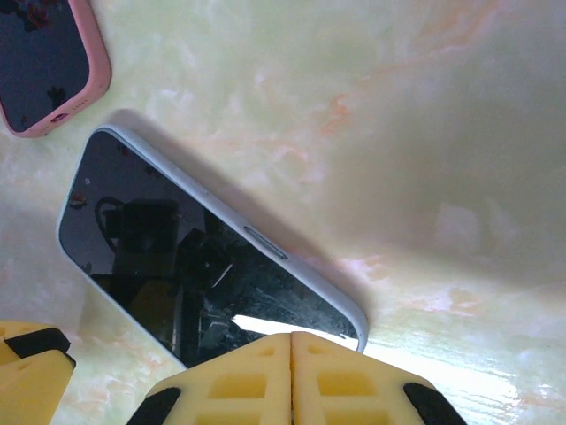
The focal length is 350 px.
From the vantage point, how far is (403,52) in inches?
4.50

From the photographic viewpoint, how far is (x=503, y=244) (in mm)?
110

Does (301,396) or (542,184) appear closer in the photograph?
(301,396)

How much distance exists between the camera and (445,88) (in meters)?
0.111

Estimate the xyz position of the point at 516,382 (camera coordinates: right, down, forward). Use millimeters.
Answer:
(77, 57, 113)

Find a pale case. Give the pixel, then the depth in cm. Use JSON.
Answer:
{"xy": [265, 241], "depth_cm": 13.6}

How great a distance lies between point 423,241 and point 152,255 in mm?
112

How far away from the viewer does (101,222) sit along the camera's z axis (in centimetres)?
16.1

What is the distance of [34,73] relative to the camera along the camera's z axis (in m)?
0.169

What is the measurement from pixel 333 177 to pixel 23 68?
0.168 m

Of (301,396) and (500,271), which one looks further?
(500,271)

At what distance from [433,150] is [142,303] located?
0.138 m

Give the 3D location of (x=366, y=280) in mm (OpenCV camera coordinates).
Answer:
(30, 25, 129)

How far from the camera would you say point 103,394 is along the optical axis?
19.5 centimetres

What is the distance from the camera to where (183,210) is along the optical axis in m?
0.142

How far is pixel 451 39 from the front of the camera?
0.109m

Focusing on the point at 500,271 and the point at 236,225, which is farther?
the point at 236,225

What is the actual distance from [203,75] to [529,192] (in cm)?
12.7
